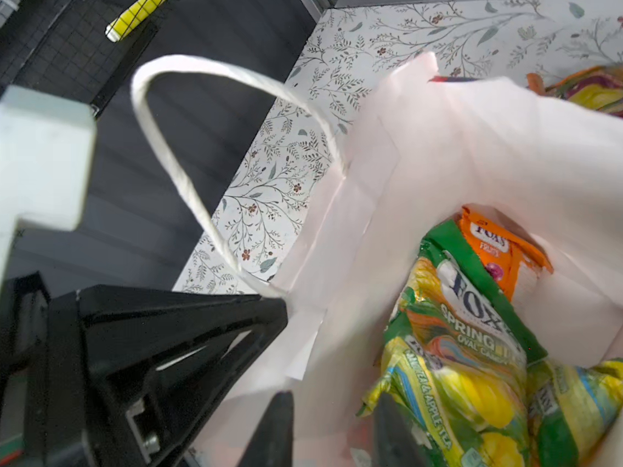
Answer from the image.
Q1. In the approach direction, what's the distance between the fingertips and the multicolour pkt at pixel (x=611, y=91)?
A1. About 29.0 cm.

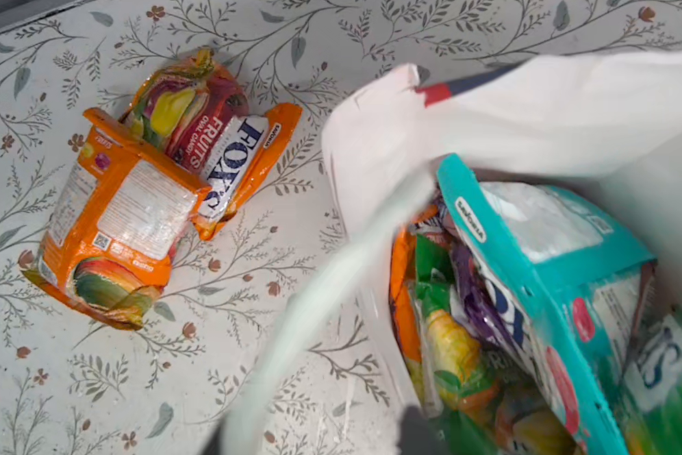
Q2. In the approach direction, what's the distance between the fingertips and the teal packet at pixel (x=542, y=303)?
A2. About 9.5 cm.

